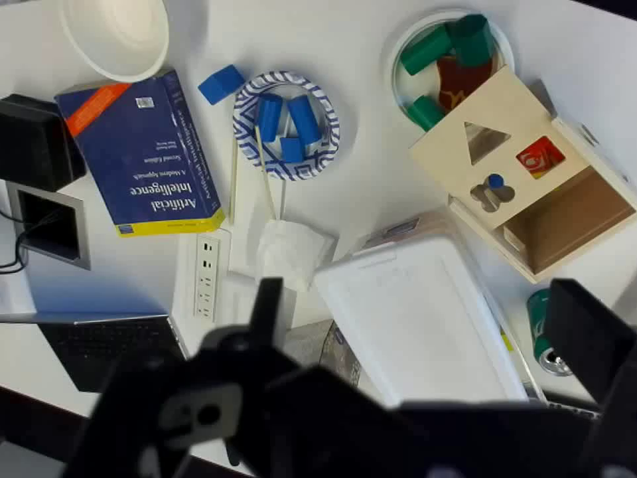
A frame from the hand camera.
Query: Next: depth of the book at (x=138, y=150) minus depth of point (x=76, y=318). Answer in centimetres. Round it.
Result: -37 cm
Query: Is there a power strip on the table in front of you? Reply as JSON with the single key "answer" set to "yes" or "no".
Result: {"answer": "yes"}
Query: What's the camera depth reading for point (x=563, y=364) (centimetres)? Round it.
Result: 64 cm
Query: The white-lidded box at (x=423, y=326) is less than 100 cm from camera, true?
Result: yes
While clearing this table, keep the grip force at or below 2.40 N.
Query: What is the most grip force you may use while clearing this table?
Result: The most grip force I may use is 2.40 N.
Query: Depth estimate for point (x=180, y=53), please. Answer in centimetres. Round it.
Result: 68 cm
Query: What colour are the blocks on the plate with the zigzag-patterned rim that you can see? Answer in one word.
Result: Blue
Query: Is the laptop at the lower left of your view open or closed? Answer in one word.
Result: Open
